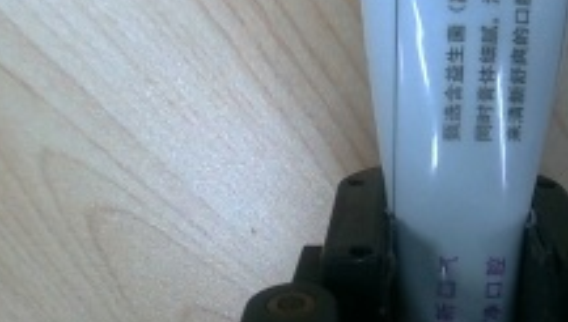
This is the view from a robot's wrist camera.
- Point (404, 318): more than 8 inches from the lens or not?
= no
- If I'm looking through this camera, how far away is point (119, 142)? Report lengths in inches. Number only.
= 5.1
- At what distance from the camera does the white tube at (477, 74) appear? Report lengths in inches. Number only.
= 2.8
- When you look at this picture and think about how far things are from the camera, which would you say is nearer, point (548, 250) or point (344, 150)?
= point (548, 250)
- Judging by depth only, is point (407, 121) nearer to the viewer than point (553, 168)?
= yes
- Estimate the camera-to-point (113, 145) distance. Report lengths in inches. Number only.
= 5.1
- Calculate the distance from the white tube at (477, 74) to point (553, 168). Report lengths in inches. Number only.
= 2.1
